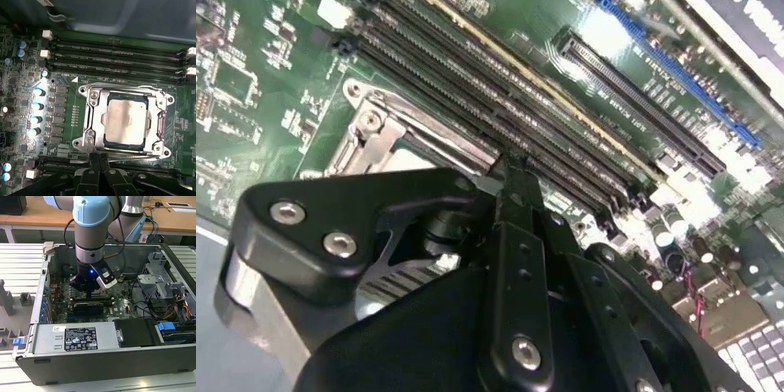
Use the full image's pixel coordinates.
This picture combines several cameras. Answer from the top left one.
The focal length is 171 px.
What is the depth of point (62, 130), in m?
0.17
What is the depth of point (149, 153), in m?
0.17
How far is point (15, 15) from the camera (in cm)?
16.3
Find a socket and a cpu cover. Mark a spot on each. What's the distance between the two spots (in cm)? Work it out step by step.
Socket: pixel (130, 152), depth ≈ 17.2 cm
Cpu cover: pixel (94, 114), depth ≈ 17.2 cm
Offset across the image ≈ 5.3 cm
Depth offset = 17.2 - 17.2 = 0.0 cm
Straight-line distance = √(offset across the image² + depth offset²) = √(5.3² + 0.0²) = 5.3 cm
